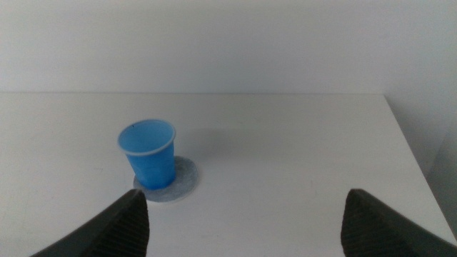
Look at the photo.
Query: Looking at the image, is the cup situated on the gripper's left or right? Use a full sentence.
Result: Aligning the TCP with the cup requires a shift to the left.
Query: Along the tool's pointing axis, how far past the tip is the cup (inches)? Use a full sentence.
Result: In the gripper's forward direction, the gap from the tips to the cup measures 11.4in.
